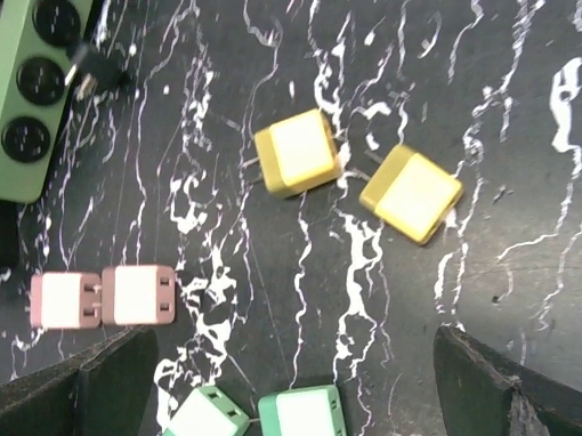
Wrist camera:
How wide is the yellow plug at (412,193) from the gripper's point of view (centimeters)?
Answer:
about 4.6 cm
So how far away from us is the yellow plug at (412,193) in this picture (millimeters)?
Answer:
about 274 mm
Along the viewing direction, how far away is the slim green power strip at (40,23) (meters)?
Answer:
about 0.352 m
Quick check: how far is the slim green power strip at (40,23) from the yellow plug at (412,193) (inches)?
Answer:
about 11.7 in
